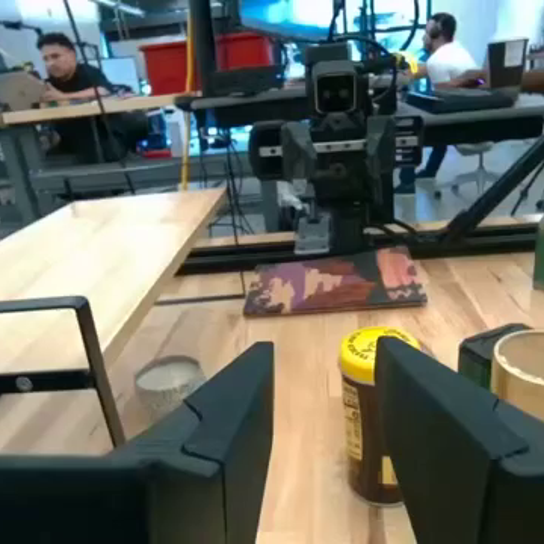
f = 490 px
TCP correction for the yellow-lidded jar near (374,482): right: 46 millimeters, down: 175 millimeters
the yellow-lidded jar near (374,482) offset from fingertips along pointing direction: 153 millimeters
